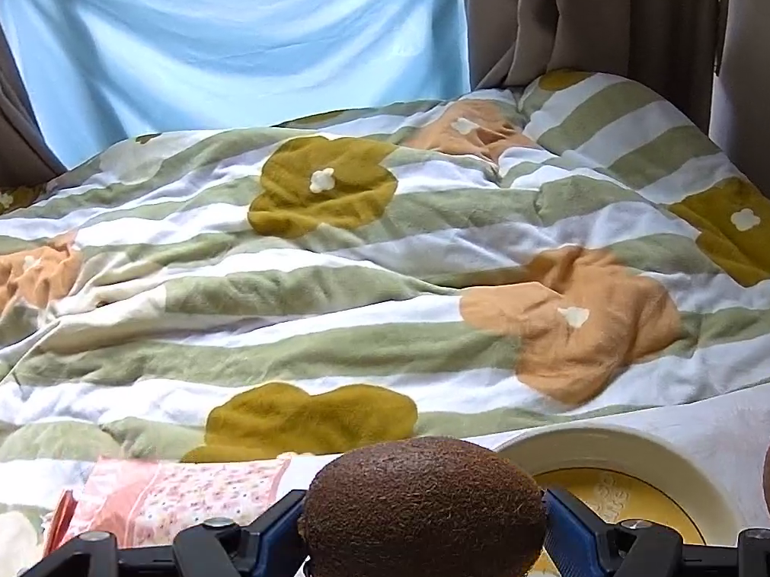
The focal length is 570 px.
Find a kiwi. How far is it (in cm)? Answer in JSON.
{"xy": [422, 532], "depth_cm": 12.0}
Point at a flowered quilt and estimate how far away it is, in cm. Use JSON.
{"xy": [549, 250], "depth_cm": 78.6}
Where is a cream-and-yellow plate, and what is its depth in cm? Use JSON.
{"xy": [629, 476], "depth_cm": 35.8}
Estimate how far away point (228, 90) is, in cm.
126.4
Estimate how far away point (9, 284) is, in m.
0.819
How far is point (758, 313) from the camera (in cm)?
68.6
